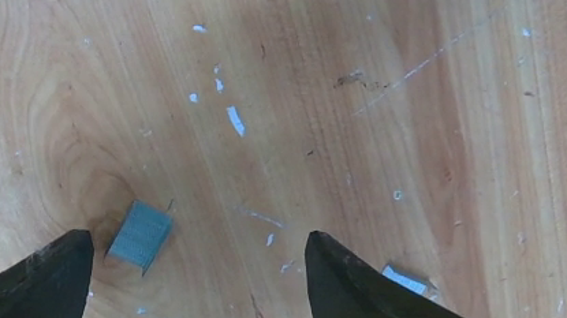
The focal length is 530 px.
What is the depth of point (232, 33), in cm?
13.9
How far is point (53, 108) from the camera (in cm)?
14.1
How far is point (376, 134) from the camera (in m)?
0.15
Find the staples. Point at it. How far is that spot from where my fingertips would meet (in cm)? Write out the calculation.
Where the fingertips would meet: pixel (197, 243), depth ~ 14.9 cm
Staples: pixel (140, 235), depth ~ 15.5 cm
Forward = object depth - fingertip depth = 15.5 - 14.9 = 0.6 cm
Right of the fingertips ~ -1.7 cm
Down from the fingertips ~ -0.2 cm
Straight-line distance = sqrt(forward**2 + right**2 + down**2) = sqrt(0.6**2 + (-1.7)**2 + (-0.2)**2) = 1.8 cm
